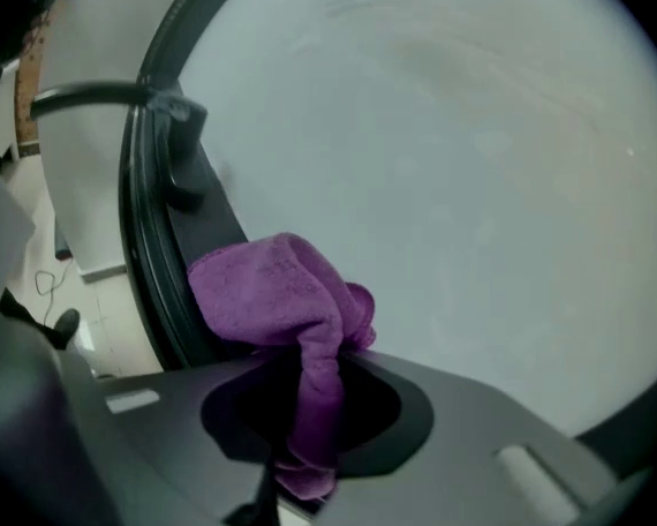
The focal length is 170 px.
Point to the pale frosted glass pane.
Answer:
[469, 140]

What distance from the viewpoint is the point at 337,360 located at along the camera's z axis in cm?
9.0

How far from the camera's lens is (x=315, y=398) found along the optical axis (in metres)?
0.081

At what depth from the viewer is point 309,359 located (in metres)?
0.086

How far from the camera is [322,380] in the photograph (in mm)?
83
